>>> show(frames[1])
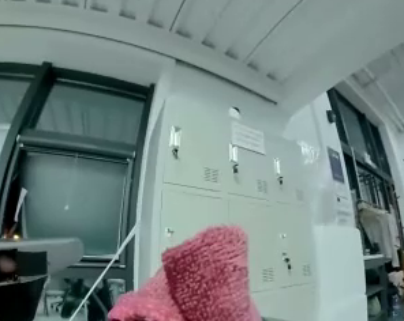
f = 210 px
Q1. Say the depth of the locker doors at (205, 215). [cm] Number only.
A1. 81.7

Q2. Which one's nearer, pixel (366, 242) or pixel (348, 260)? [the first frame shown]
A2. pixel (348, 260)

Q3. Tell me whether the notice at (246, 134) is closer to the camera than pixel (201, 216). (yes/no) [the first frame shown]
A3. no

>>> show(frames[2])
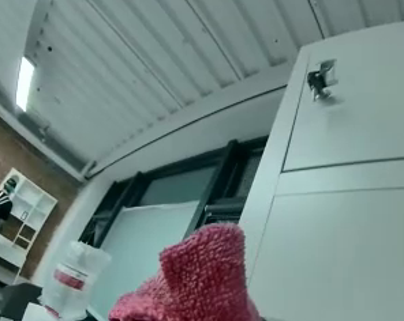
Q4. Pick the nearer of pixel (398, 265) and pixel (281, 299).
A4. pixel (398, 265)

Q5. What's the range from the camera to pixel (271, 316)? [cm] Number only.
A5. 10.0

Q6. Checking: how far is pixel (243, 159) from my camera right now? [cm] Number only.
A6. 183.2

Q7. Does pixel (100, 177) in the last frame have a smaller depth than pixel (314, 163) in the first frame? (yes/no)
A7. no

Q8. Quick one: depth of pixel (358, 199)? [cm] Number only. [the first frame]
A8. 249.5

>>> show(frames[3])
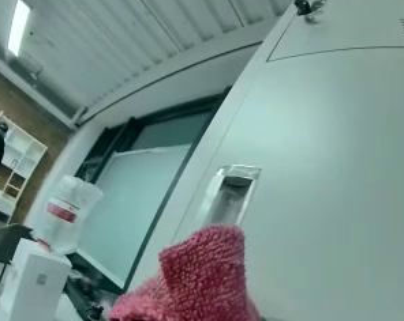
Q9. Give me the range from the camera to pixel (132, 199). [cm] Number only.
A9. 185.7

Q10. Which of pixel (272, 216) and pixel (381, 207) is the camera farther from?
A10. pixel (272, 216)

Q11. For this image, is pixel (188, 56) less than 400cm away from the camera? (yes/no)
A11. yes

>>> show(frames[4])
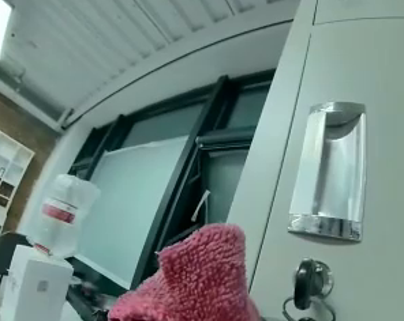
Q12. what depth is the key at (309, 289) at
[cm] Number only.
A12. 7.1

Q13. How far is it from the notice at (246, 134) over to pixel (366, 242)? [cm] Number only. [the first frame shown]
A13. 229.4

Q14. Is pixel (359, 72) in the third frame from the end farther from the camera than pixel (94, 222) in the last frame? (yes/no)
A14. no

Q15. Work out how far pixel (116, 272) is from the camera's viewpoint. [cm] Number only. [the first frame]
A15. 118.9

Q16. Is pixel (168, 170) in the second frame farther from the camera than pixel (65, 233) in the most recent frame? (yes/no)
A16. yes

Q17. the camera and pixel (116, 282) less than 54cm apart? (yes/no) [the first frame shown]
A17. no

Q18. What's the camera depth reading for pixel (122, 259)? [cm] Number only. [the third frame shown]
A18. 146.3

